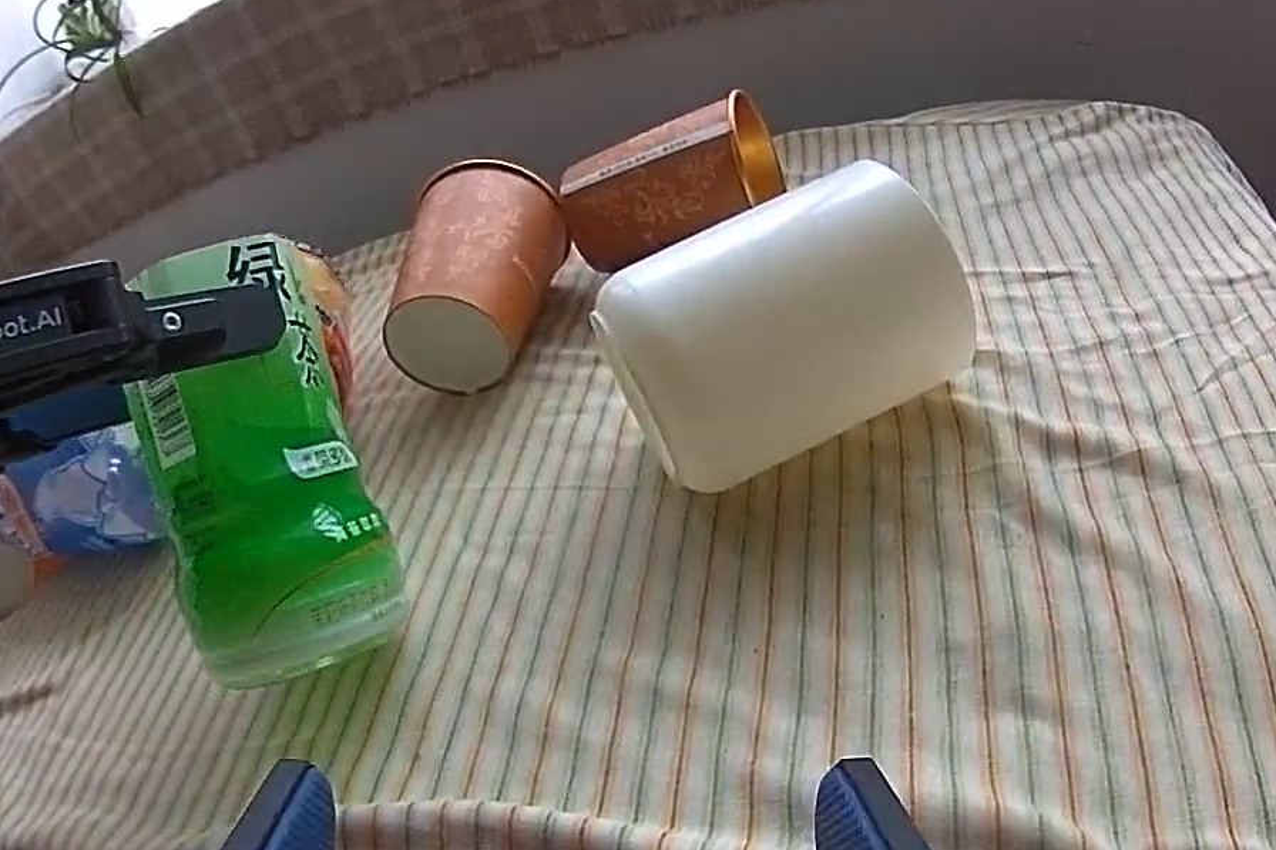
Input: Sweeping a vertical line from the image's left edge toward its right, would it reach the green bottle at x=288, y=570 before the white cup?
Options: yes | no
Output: yes
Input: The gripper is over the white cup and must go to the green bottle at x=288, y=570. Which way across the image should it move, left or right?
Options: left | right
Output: left
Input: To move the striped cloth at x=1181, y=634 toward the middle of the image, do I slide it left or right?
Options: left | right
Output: left
